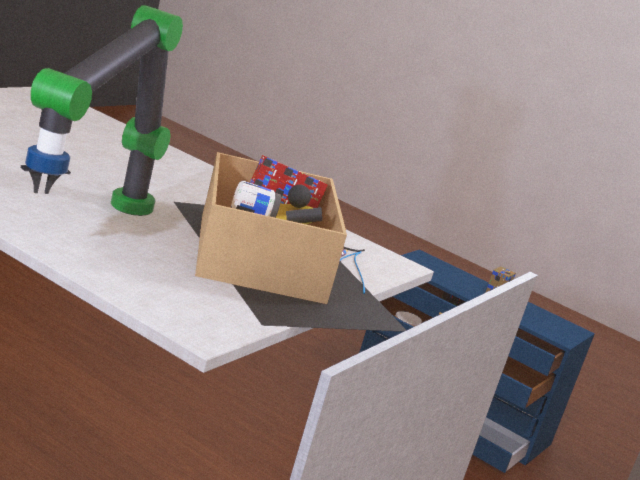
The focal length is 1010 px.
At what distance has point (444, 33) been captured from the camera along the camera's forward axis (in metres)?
5.676

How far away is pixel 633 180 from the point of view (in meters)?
5.195

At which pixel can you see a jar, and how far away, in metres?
[256, 199], 2.287 metres

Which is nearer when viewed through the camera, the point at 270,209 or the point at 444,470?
the point at 270,209

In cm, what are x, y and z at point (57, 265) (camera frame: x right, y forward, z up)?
(-54.1, 207.9, -5.3)

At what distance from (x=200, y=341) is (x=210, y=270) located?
0.301 metres

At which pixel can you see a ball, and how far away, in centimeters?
(299, 196), 241.3 centimeters

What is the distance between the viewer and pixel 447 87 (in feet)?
18.745

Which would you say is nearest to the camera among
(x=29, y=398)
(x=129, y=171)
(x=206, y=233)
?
(x=206, y=233)

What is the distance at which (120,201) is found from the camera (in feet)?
8.005

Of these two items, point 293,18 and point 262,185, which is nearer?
point 262,185

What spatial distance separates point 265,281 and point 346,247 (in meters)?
0.439

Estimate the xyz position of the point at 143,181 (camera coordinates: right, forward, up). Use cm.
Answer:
(-42.8, 244.5, 14.2)

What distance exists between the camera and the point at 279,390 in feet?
12.494

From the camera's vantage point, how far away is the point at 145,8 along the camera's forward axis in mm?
2265

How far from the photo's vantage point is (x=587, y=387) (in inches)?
180.07

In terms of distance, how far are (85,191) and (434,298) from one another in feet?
5.432

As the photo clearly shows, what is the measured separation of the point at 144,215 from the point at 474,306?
84.0 cm

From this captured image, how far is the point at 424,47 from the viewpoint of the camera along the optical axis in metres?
5.759
